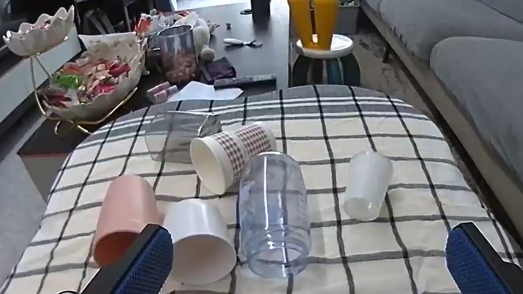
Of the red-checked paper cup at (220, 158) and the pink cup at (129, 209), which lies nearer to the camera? the pink cup
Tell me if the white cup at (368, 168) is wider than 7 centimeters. no
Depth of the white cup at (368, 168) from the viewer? 37.5 centimeters
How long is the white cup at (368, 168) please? 7.8 centimeters
